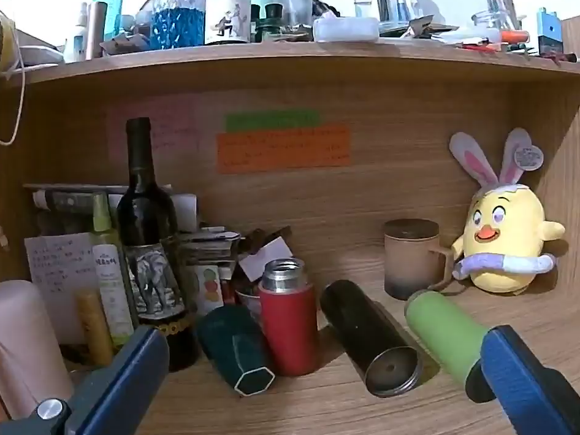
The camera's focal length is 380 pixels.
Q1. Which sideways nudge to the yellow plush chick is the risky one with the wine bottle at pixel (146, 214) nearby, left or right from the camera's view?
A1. left

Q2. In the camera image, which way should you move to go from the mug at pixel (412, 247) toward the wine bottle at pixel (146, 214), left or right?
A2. left

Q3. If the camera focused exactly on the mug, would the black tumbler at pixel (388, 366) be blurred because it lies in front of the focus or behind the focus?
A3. in front of the focus

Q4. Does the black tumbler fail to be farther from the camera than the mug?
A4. yes

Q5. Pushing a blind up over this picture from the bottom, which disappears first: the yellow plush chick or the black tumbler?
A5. the black tumbler

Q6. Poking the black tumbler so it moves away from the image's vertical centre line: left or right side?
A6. left

